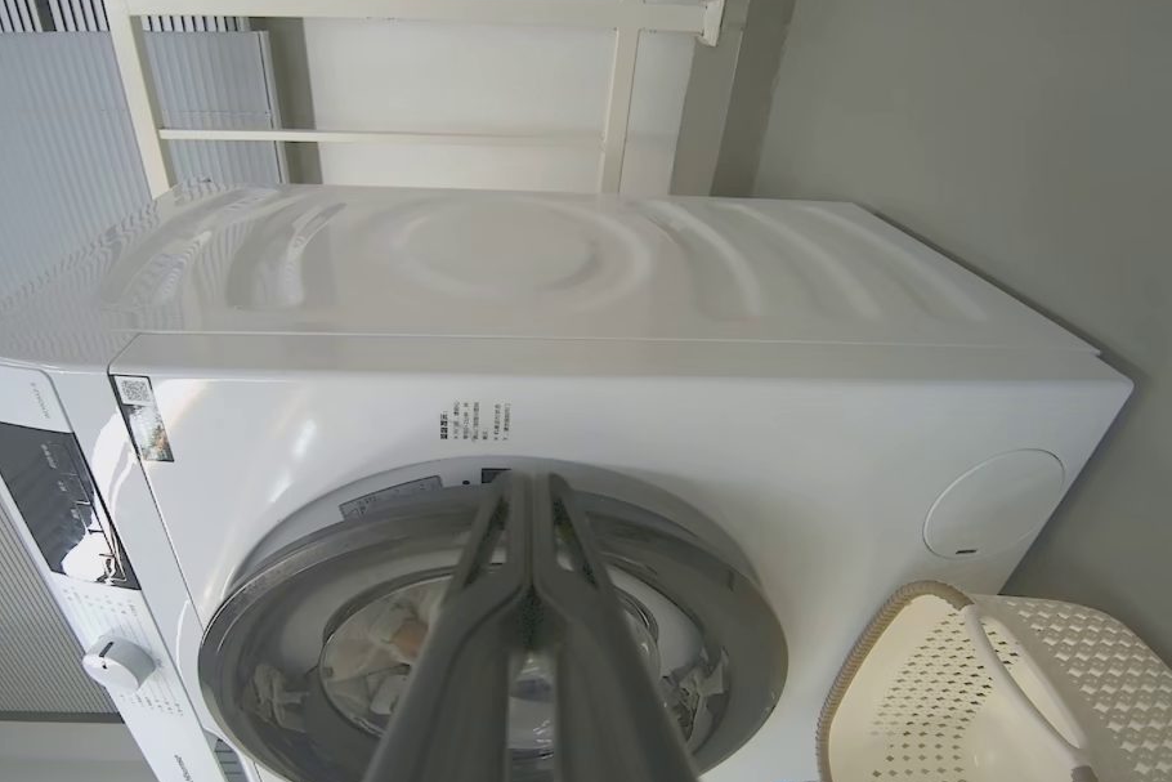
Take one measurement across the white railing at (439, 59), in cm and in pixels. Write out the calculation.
True span ≈ 77.9 cm
Edge pixels: (117, 59), (636, 59)
Apparent span = 636 − 117 = 519 px
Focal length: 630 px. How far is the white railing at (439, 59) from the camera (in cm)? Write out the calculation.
Distance from the camera = focal length × true span ÷ apparent span = 630 × 77.9 ÷ 519 = 94.6 cm
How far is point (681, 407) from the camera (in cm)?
38.8
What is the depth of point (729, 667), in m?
0.462
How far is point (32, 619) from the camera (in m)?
1.544
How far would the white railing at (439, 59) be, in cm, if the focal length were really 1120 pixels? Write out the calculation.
Distance from the camera = focal length × true span ÷ apparent span = 1120 × 77.9 ÷ 519 = 168.1 cm
